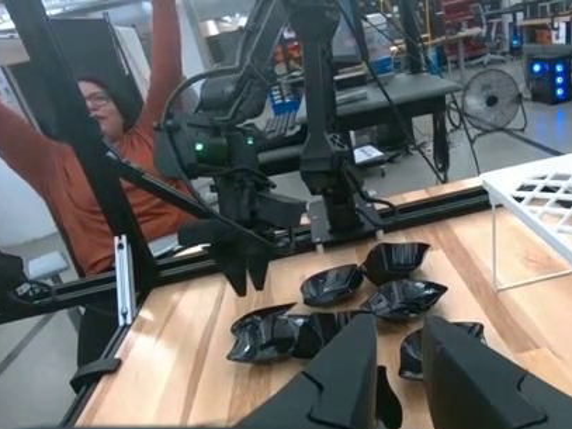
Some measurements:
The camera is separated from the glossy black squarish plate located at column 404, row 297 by 22 in.
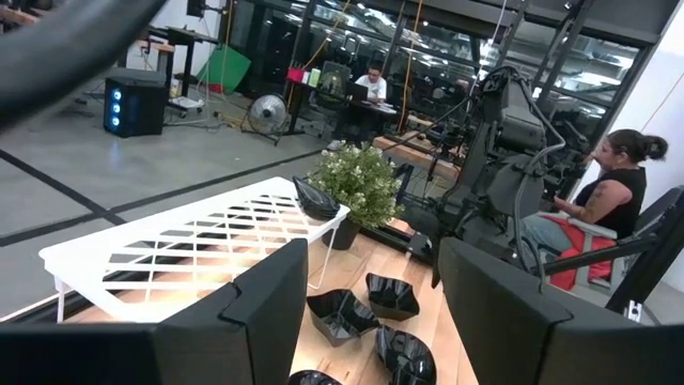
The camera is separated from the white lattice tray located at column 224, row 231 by 15 in.
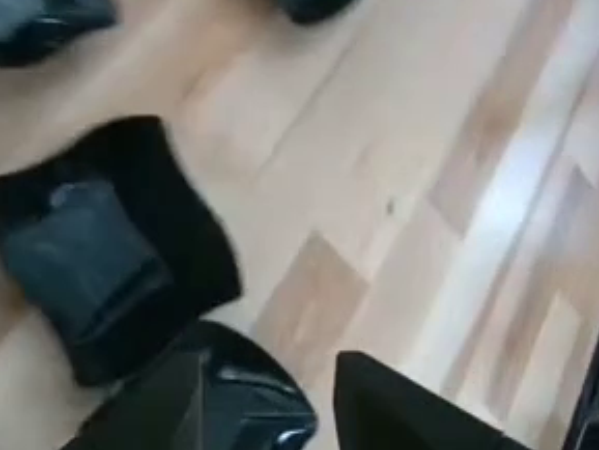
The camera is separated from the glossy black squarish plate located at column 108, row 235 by 11 in.
